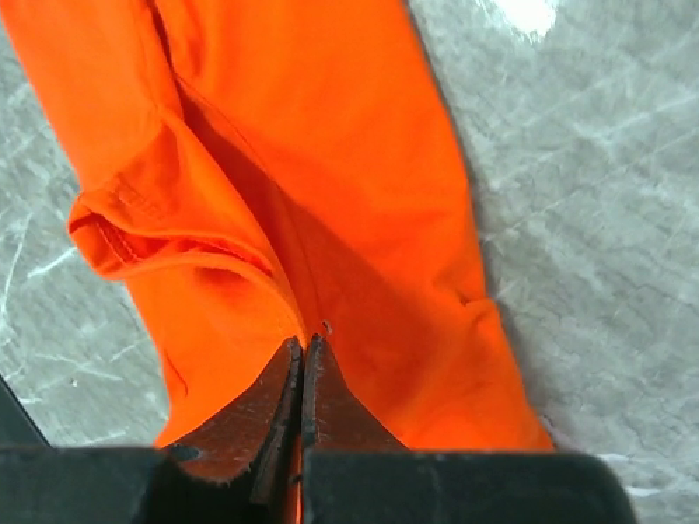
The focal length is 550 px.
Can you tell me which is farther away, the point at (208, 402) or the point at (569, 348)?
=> The point at (208, 402).
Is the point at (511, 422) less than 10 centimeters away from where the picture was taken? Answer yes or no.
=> No.
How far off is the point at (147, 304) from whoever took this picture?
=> 31.2 centimeters.
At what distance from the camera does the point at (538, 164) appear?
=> 21.8 centimeters.
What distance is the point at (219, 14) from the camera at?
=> 25.8 centimeters.
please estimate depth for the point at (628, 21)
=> 19.6 centimeters.
